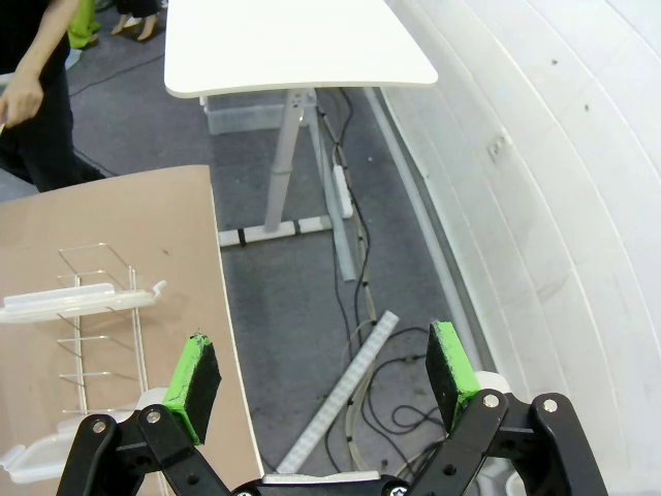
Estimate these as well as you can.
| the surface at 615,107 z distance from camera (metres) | 0.8 |
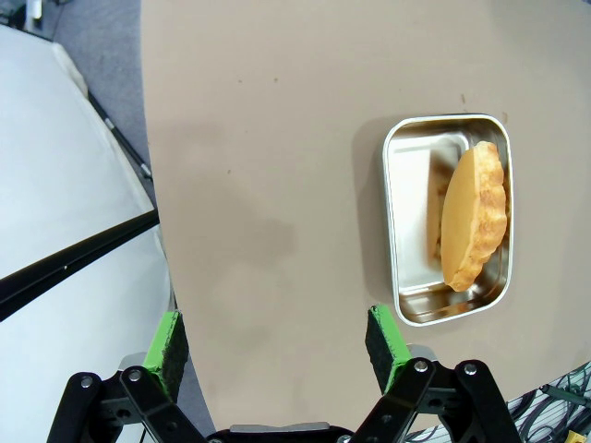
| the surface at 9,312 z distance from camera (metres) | 0.3 |
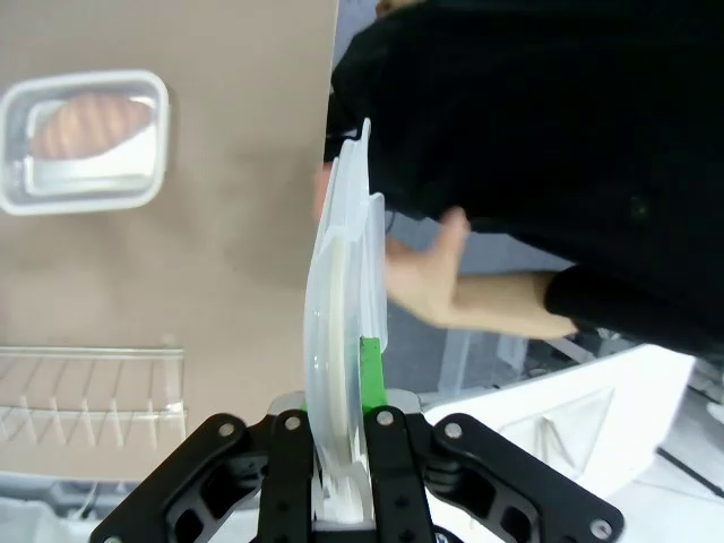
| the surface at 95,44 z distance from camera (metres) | 0.3 |
